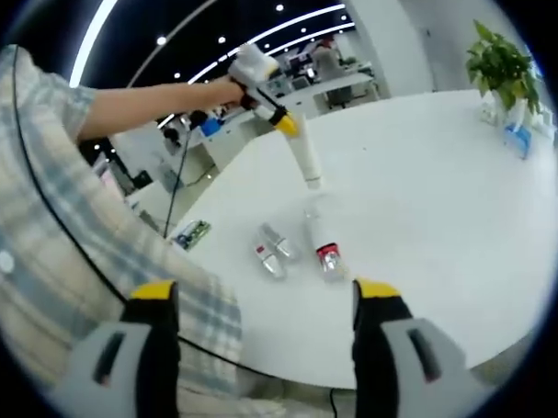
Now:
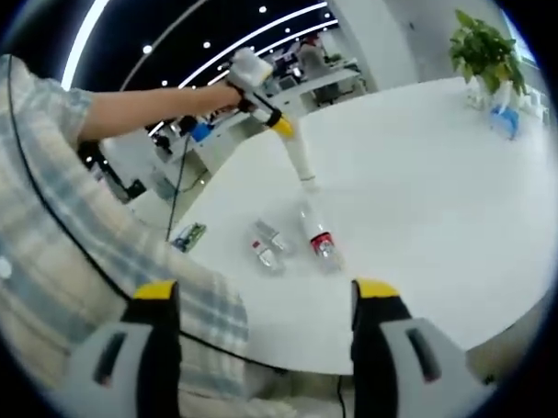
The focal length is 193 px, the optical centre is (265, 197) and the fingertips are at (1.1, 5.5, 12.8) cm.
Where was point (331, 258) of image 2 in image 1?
[336, 270]
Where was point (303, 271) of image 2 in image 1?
[307, 279]
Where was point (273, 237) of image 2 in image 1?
[278, 243]
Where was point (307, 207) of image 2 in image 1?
[313, 212]
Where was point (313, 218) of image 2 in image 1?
[320, 224]
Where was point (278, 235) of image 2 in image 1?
[283, 241]
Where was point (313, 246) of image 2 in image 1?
[319, 256]
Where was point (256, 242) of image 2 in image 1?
[261, 246]
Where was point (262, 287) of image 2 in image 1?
[264, 293]
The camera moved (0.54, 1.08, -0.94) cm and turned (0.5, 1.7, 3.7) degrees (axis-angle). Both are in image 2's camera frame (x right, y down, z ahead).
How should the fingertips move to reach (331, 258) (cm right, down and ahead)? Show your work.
Same point in image 1: (336, 270)
Lens distortion: small
With the camera's turn undone = (336, 270) rotated by (-0.5, -1.7, -3.7) degrees = (334, 267)
Shift in y = 267 - 258 = 9 px, too small to triangulate
Depth by eye: about 27.7 cm
Right of the camera: about 10.1 cm
Down from the camera: about 9.4 cm
From the fingertips = (right, down, depth) - fingertips = (10.1, 9.4, 27.7) - (1.1, 5.5, 12.8) = (9.0, 3.9, 14.9) cm
Between the fingers? no
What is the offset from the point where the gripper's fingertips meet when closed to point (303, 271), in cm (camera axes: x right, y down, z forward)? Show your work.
Same point in image 1: (307, 279)
Lens distortion: small
With the camera's turn undone = (307, 279) rotated by (-0.5, -1.7, -3.7) degrees = (306, 278)
Shift in y = 278 - 271 = 7 px, too small to triangulate
Depth by eye: about 29.7 cm
Right of the camera: about 6.2 cm
Down from the camera: about 12.2 cm
From the fingertips = (right, down, depth) - fingertips = (6.2, 12.2, 29.7) - (1.1, 5.5, 12.8) = (5.1, 6.7, 16.9) cm
Between the fingers? no
